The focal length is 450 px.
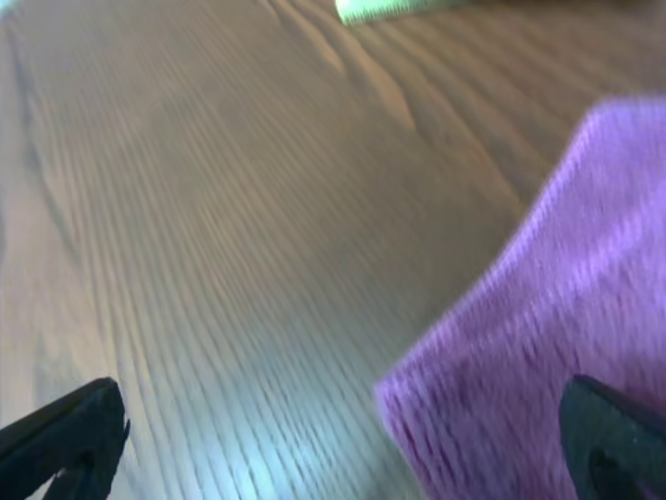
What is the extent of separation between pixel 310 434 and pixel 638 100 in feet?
0.552

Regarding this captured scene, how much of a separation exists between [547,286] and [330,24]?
18.6 cm

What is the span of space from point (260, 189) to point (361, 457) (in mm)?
128

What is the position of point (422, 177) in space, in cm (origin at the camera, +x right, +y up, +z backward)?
(3.7, 3.0, -18.4)

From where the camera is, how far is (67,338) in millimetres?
233

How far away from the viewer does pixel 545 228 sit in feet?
0.497

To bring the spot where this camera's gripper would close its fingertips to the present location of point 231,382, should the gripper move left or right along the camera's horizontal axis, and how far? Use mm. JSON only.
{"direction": "left", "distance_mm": 41}

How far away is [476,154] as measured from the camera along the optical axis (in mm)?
179

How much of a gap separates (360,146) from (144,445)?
158mm

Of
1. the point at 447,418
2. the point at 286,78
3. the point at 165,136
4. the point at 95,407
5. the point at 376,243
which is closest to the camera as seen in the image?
the point at 95,407

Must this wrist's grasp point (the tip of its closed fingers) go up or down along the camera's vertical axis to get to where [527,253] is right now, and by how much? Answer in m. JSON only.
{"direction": "up", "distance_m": 0.033}

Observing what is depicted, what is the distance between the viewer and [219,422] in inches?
6.94

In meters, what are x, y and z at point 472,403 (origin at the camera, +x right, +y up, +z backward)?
(0.043, -0.047, -0.138)

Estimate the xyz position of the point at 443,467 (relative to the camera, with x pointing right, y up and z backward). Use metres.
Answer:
(0.033, -0.065, -0.135)

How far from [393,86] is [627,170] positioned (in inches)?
4.20

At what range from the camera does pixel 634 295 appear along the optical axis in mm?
133

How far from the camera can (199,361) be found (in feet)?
0.631

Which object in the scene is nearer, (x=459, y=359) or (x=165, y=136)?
(x=459, y=359)

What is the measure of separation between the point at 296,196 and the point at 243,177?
0.036 metres

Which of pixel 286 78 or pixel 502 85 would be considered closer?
pixel 502 85

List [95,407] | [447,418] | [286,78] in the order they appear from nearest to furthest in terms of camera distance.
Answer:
1. [95,407]
2. [447,418]
3. [286,78]

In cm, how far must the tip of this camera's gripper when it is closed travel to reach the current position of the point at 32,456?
5.4

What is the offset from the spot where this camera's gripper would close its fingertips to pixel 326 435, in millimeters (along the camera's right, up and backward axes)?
(-2, -30, -62)

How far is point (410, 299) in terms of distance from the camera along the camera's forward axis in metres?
0.165

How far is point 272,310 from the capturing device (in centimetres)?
18.7

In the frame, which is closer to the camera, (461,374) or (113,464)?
(113,464)

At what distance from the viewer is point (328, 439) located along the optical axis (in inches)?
6.14
